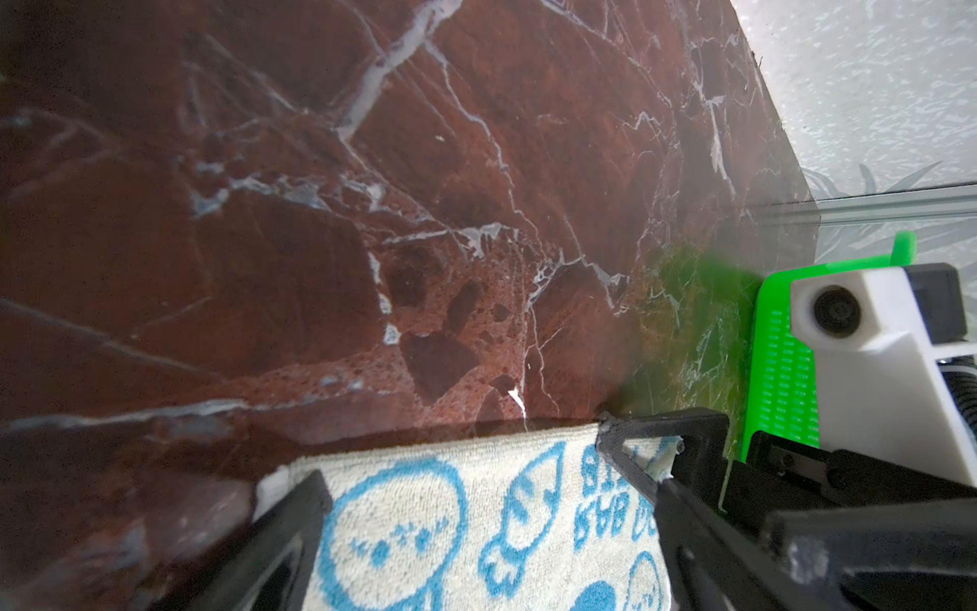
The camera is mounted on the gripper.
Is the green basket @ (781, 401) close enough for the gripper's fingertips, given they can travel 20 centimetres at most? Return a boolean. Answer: False
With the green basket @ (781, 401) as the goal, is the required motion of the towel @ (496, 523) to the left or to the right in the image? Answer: Right.
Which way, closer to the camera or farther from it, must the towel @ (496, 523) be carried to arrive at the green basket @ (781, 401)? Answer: Farther.
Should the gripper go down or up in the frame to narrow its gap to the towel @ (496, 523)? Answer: Down.
